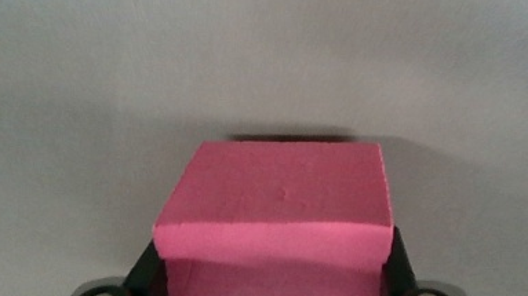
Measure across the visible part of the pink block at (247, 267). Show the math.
Physical size ≈ 5.6 cm
Endpoints: (167, 267), (379, 267)
Apparent size = 379 - 167 = 212 px
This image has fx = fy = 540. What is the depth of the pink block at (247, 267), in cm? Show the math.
Depth = focal length · physical size / apparent size = 540 · 5.6 / 212 = 14.3 cm
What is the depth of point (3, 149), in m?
0.206
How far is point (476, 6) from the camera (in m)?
0.192
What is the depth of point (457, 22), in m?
0.193
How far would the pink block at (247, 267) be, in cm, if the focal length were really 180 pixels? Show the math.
Depth = focal length · physical size / apparent size = 180 · 5.6 / 212 = 4.8 cm
